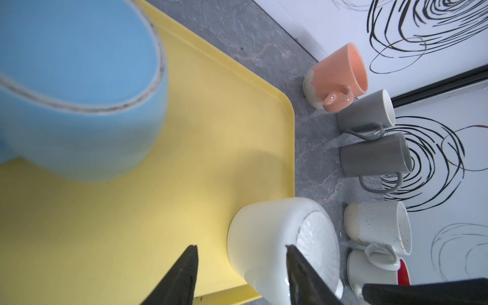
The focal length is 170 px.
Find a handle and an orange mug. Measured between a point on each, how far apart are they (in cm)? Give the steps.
Handle: pixel (392, 266), depth ~ 29.0 cm
Orange mug: pixel (336, 79), depth ~ 30.4 cm
Gap in the image plane ~ 31.5 cm
Depth gap = 30.4 - 29.0 = 1.4 cm
Total distance = sqrt(gap in the image plane**2 + depth gap**2) = sqrt(31.5**2 + 1.4**2) = 31.5 cm
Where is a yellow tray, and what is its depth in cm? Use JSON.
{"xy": [94, 240], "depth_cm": 12.7}
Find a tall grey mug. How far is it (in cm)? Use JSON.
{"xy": [382, 157], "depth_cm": 35.1}
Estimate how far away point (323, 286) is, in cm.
6.4
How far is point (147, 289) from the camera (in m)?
0.141
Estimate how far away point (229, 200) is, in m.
0.204
